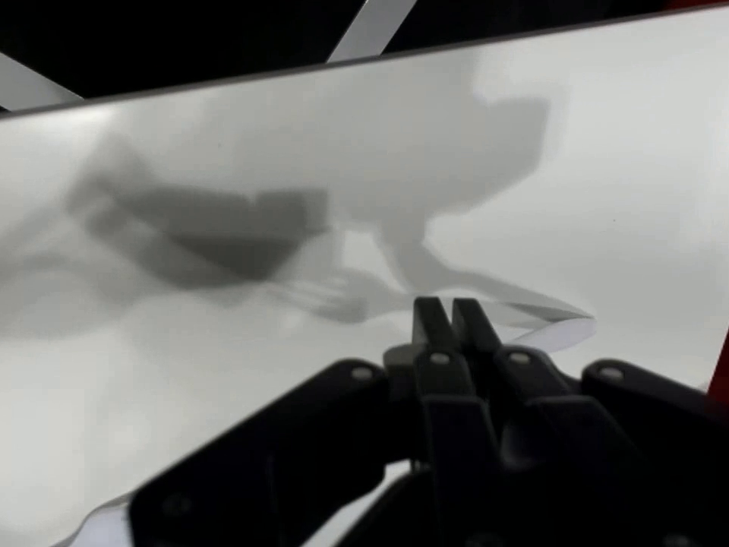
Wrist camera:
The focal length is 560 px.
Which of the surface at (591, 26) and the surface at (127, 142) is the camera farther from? the surface at (591, 26)
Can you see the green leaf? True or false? false
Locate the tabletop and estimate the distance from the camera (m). (650, 227), 0.270 m
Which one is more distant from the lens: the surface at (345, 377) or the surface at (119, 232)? the surface at (119, 232)
